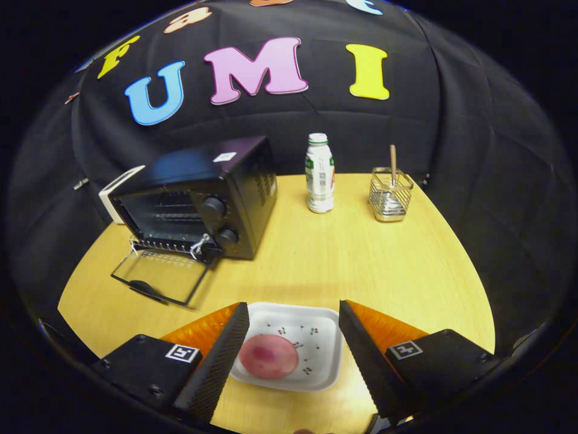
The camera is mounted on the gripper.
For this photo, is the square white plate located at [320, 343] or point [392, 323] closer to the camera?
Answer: point [392, 323]
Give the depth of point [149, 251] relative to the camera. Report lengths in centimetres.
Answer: around 40.8 cm
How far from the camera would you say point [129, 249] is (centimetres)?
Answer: around 42.3 cm
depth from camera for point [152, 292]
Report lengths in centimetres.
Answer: around 26.2 cm
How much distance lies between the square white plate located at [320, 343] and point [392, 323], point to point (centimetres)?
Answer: around 17.5 cm
